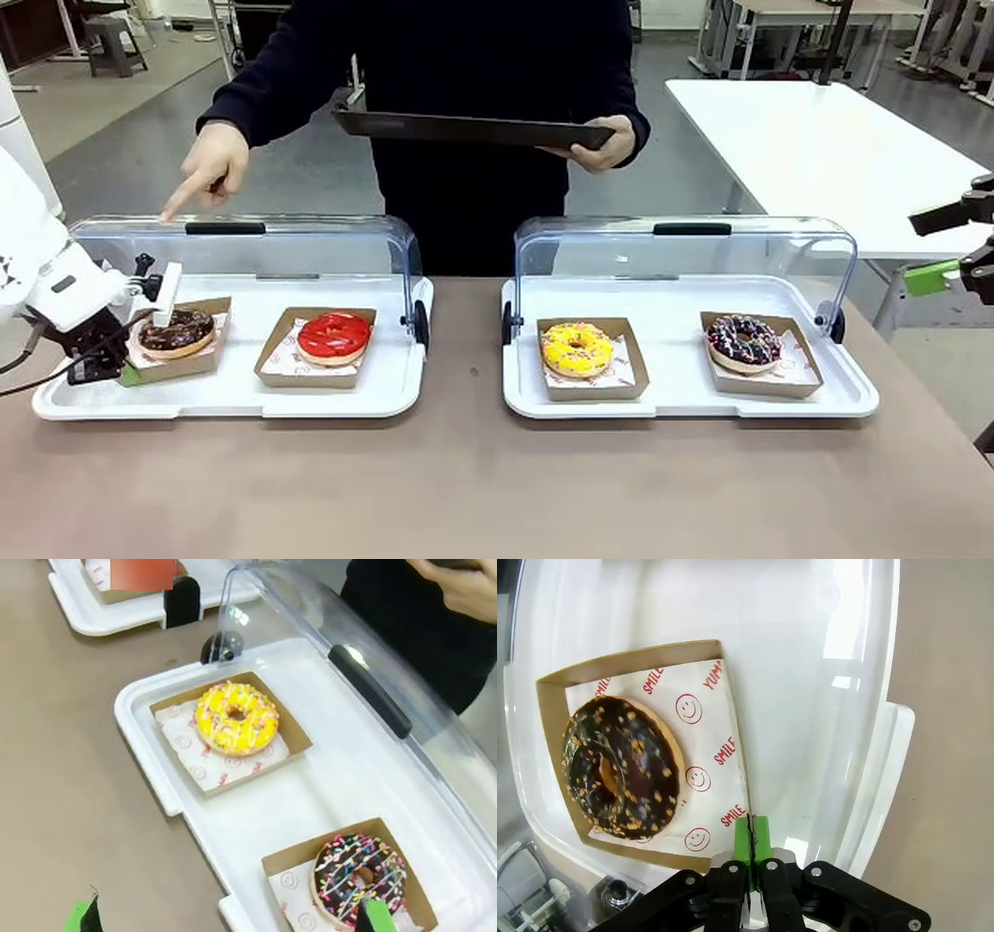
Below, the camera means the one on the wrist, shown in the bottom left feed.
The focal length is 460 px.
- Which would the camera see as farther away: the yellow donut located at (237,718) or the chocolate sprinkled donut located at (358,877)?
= yellow donut
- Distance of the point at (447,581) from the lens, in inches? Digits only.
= 16.1
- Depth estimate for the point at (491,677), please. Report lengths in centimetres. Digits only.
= 225.8
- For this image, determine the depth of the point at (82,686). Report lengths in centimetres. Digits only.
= 56.0
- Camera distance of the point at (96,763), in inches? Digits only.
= 19.6
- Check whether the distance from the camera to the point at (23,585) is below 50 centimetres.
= Nope.
